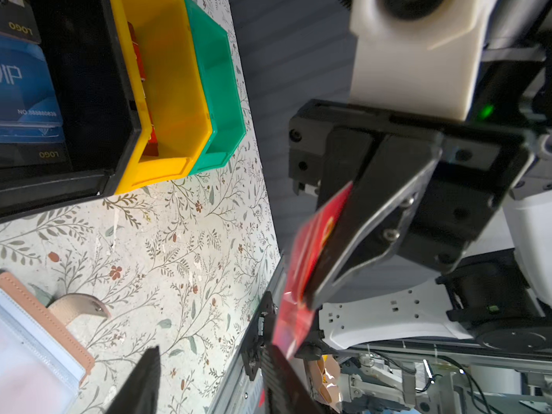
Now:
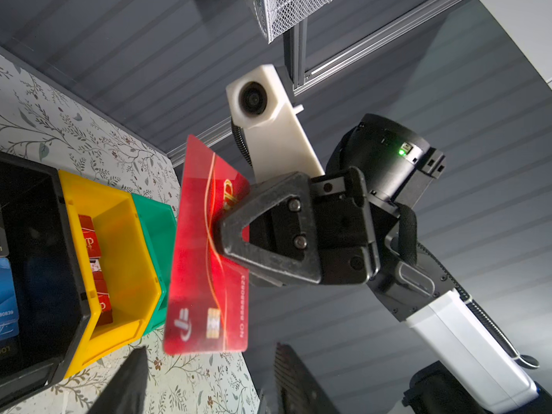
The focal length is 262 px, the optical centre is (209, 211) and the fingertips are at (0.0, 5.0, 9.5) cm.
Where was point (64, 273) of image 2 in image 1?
[106, 79]
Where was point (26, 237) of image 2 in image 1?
[57, 27]
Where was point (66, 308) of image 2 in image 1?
[113, 121]
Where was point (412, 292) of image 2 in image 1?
out of view
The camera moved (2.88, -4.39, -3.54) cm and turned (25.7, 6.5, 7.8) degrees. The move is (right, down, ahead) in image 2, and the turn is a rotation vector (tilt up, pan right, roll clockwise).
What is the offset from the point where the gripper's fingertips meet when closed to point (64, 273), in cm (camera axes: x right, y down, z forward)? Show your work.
Match in image 1: (106, 79)
Lens distortion: small, but non-square pixels can throw off triangulation
Depth ≈ 23.1 cm
Right of the camera ≈ -12.8 cm
Down from the camera ≈ 5.1 cm
Offset = (right, down, depth) − fingertips = (-12.8, 5.1, 23.1) − (0.0, 5.0, 9.5) = (-12.8, 0.1, 13.6) cm
Between the fingers? no
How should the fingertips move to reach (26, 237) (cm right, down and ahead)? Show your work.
Match in image 1: (57, 27)
Lens distortion: small, but non-square pixels can throw off triangulation
Depth ≈ 25.0 cm
Right of the camera ≈ -17.6 cm
Down from the camera ≈ 2.3 cm
Offset = (right, down, depth) − fingertips = (-17.6, 2.3, 25.0) − (0.0, 5.0, 9.5) = (-17.6, -2.7, 15.5) cm
Between the fingers? no
